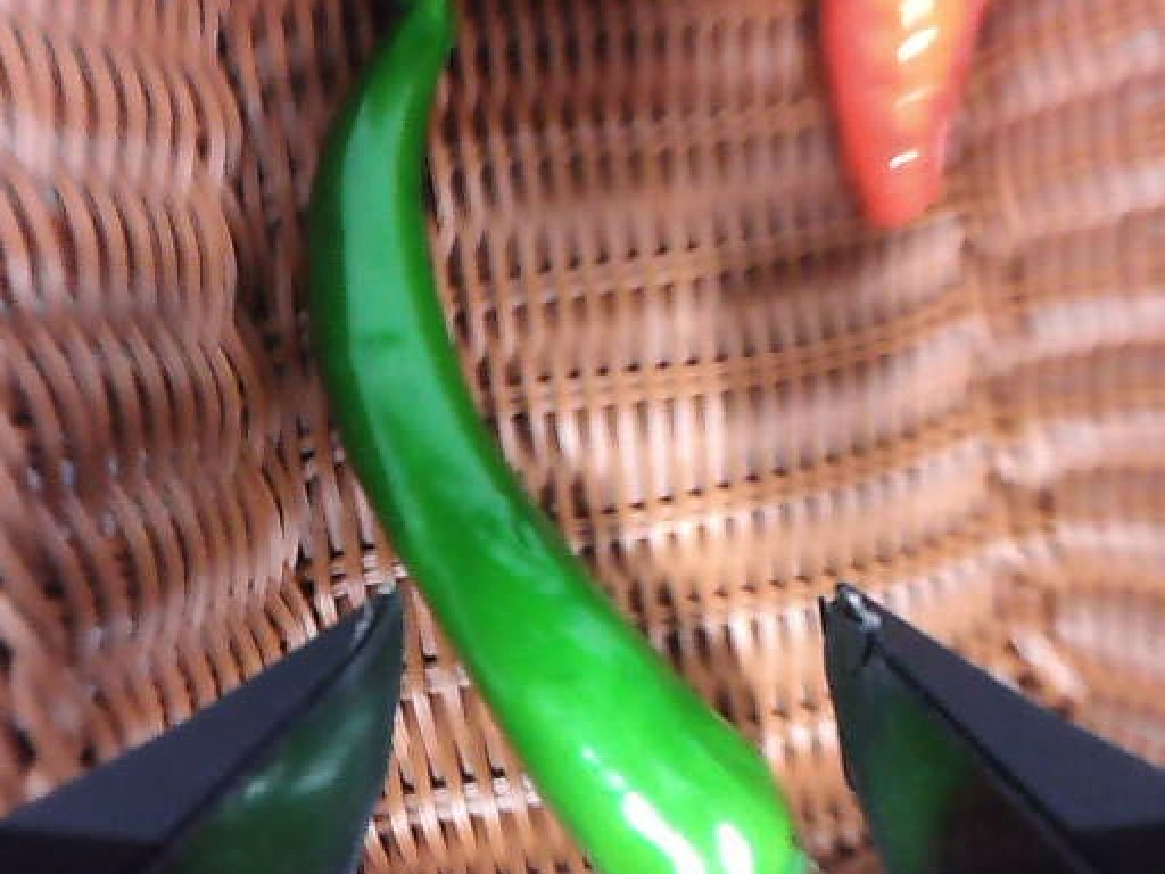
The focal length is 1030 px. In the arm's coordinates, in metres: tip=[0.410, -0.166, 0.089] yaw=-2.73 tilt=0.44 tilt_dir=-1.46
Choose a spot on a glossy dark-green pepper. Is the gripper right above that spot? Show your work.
Glossy dark-green pepper: at (663, 793)
Going straight down, the gripper lands at: (591, 618)
Gap right in the image ~ 0.009 m
Gap up in the image ~ -0.026 m
Image right, in the arm's axes = (cos(yaw), sin(yaw)) = (cos(-2.73), sin(-2.73)) = (-0.916, -0.400)
Image up, in the arm's axes = (-sin(yaw), cos(yaw)) = (0.400, -0.916)
Move = gap right * image right + gap up * image up = 0.009 * (-0.916, -0.400) + (-0.026) * (0.400, -0.916) = (-0.019, 0.020) m
Goal = tip + move = (0.410, -0.166) + (-0.019, 0.020) = (0.391, -0.146) m
Distance to move = sqrt((-0.019)**2 + 0.020**2) = 0.028 m
Lined up (within 0.02 m)? 0.028 >= 0.02, so no
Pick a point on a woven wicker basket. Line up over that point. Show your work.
Woven wicker basket: at (1027, 413)
Going straight down, the gripper lands at: (591, 618)
Gap right in the image ~ 0.086 m
Gap up in the image ~ 0.033 m
Image right, in the arm's axes = (cos(yaw), sin(yaw)) = (cos(-2.73), sin(-2.73)) = (-0.916, -0.400)
Image up, in the arm's axes = (-sin(yaw), cos(yaw)) = (0.400, -0.916)
Move = gap right * image right + gap up * image up = 0.086 * (-0.916, -0.400) + 0.033 * (0.400, -0.916) = (-0.066, -0.065) m
Goal = tip + move = (0.410, -0.166) + (-0.066, -0.065) = (0.344, -0.231) m
Distance to move = sqrt((-0.066)**2 + (-0.065)**2) = 0.093 m
Lined up before the move (within 0.02 m)? 0.093 >= 0.02, so no
